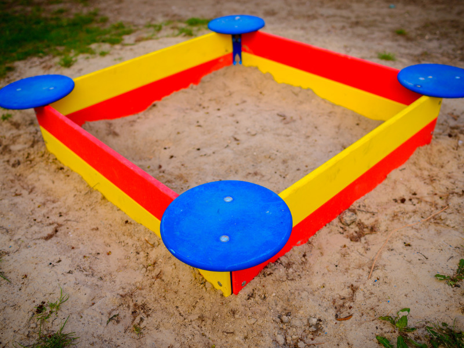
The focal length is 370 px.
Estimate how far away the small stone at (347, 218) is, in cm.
260.0
